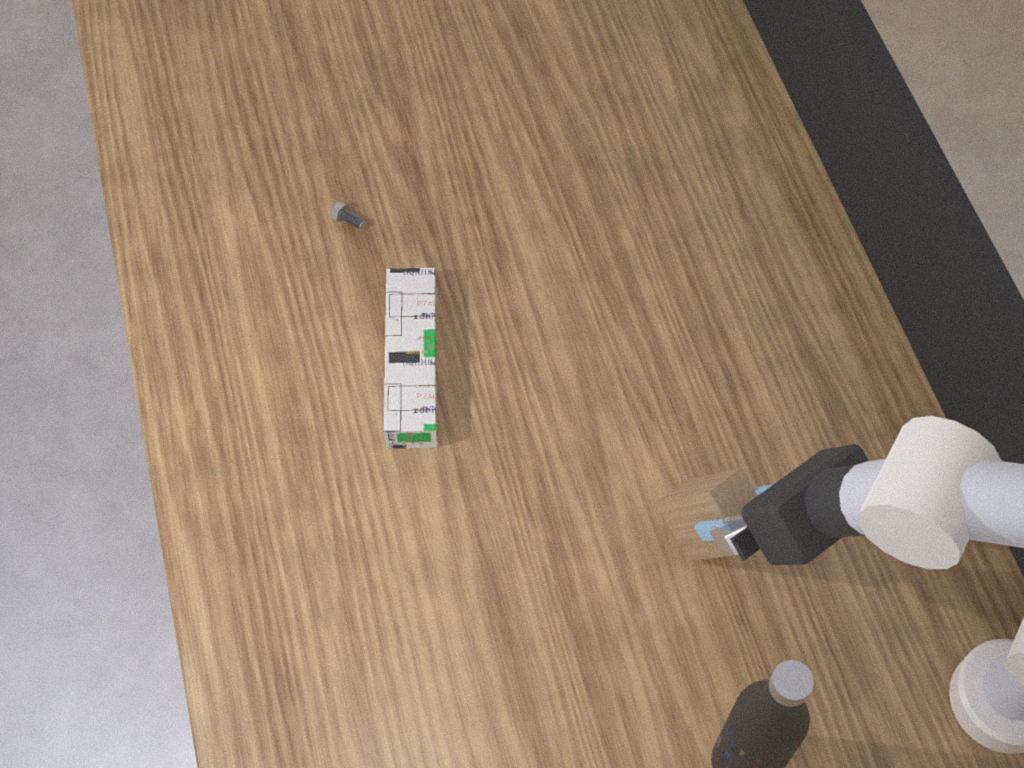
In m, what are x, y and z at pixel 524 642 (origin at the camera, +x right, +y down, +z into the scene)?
(0.011, 0.236, 1.275)

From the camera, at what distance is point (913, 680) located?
126.0 cm

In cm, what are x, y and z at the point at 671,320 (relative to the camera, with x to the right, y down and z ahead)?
(16.5, -6.6, 144.8)

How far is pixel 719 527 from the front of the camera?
1184 mm

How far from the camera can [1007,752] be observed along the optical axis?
1.22m

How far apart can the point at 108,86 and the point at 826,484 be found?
0.98 m

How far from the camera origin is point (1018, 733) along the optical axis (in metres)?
1.20

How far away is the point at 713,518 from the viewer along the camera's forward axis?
4.042 ft

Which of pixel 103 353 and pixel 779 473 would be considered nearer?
pixel 779 473

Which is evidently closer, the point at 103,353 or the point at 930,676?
the point at 930,676

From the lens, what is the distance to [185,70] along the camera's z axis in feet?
5.29

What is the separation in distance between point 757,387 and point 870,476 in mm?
412

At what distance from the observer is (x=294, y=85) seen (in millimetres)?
1602

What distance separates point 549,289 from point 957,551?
625mm

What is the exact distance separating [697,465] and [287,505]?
0.40 metres

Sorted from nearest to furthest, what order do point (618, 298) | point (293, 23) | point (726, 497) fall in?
point (726, 497) < point (618, 298) < point (293, 23)

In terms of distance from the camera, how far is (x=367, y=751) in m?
1.23

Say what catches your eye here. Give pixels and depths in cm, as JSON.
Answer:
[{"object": "box", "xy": [410, 359], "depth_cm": 138.0}, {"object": "block", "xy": [704, 507], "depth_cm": 123.5}]
